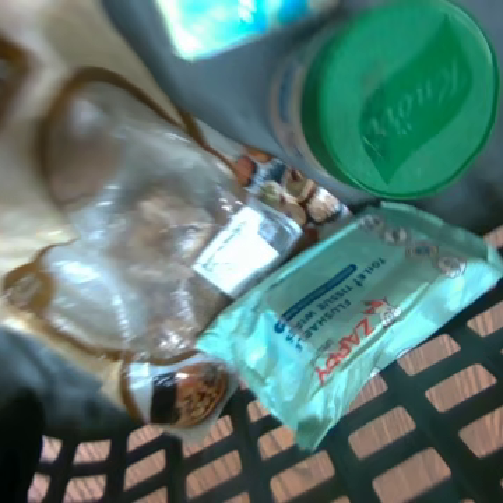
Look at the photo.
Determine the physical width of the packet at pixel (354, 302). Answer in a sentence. The real-world width of the packet at pixel (354, 302) is close to 6.4 cm.
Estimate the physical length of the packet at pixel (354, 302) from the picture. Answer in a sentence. The estimate for the length of the packet at pixel (354, 302) is 12.1 cm.
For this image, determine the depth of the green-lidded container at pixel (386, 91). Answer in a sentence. From the lens, the green-lidded container at pixel (386, 91) is about 14.9 cm away.
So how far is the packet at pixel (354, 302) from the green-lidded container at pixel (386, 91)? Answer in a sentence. The vector from the packet at pixel (354, 302) to the green-lidded container at pixel (386, 91) has a length of 8.7 cm.
